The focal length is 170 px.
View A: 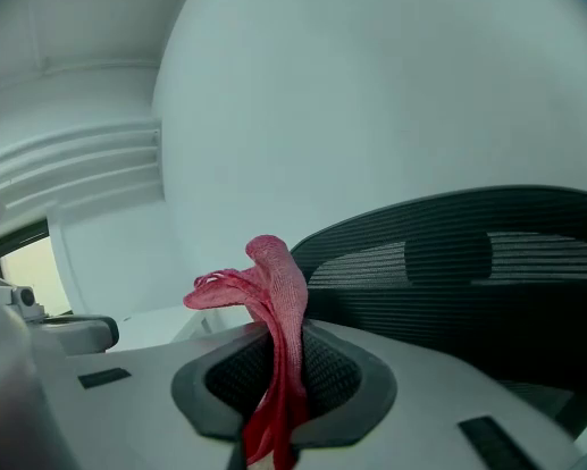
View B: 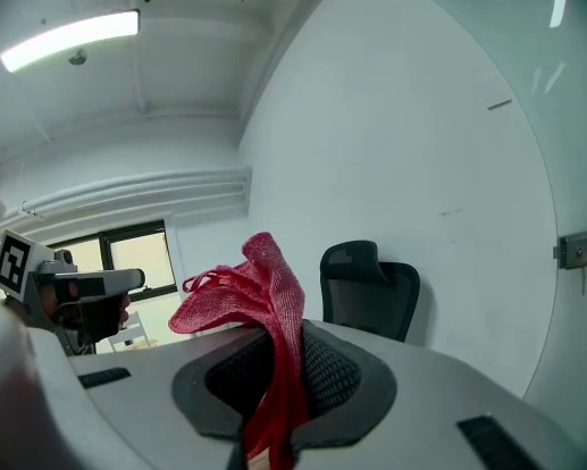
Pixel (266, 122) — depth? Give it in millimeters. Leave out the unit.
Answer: 1393
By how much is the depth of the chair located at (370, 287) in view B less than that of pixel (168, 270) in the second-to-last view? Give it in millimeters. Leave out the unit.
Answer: 545
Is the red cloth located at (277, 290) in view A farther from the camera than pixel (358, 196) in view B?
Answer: no
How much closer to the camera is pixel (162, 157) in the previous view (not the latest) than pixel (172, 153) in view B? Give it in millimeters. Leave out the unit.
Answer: 702
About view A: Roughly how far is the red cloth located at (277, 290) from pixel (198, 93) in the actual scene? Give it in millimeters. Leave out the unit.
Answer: 768
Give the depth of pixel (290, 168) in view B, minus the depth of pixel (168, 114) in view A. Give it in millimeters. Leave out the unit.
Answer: 453
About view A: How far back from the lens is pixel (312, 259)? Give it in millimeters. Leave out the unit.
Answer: 161
